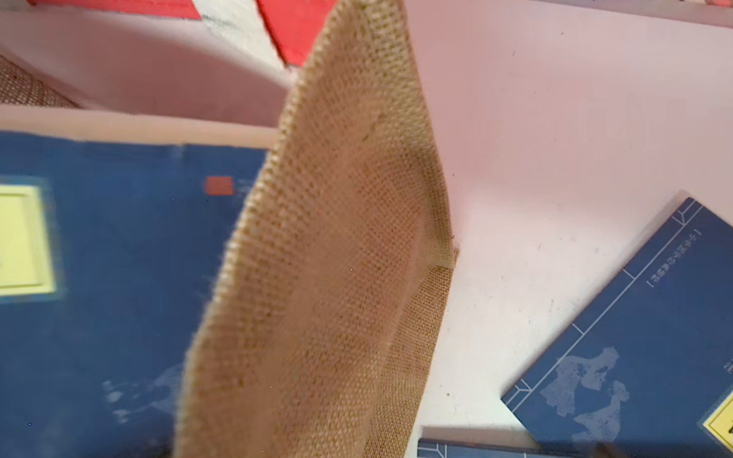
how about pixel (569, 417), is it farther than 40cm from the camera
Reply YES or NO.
NO

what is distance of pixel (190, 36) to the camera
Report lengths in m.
~0.173m

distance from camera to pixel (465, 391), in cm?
~28.7cm

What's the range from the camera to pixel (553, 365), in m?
~0.272m

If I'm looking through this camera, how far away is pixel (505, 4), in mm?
~370mm

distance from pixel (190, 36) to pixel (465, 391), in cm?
~25.5cm

